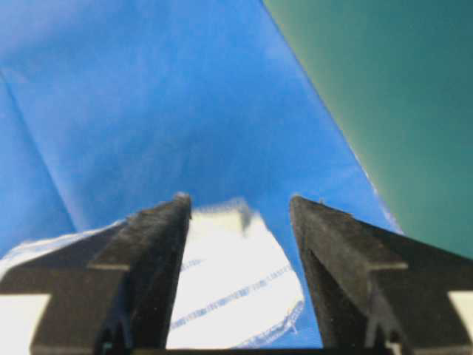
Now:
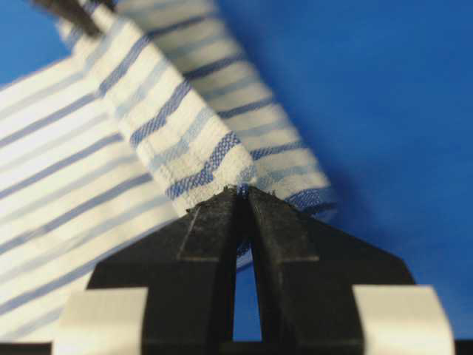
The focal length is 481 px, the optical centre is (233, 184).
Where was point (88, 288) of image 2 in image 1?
on the gripper
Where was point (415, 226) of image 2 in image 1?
out of view
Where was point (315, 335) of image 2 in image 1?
on the gripper
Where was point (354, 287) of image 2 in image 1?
on the gripper
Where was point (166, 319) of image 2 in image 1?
on the gripper
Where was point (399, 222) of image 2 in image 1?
out of view
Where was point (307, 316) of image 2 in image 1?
on the gripper
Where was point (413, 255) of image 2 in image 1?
out of view
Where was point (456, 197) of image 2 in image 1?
out of view
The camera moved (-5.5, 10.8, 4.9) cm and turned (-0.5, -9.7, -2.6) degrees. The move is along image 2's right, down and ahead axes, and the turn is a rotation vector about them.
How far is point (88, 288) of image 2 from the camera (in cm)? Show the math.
Same point in image 1: it moves with the camera, so can't triangulate
Estimated depth ≈ 8.1 cm
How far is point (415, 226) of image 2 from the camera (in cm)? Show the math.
Same point in image 1: out of view, so can't triangulate
Estimated depth ≈ 21.3 cm
